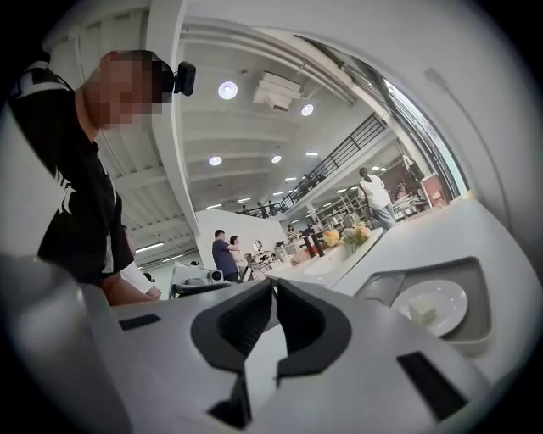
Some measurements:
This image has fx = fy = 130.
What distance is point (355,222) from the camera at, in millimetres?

Close to 3771 mm.

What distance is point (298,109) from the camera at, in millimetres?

Close to 3892 mm.

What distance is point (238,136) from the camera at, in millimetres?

Close to 4046 mm.

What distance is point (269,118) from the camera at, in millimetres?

Close to 3889 mm.

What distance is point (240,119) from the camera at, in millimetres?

Close to 3548 mm.

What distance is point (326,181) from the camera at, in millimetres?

Close to 5485 mm.

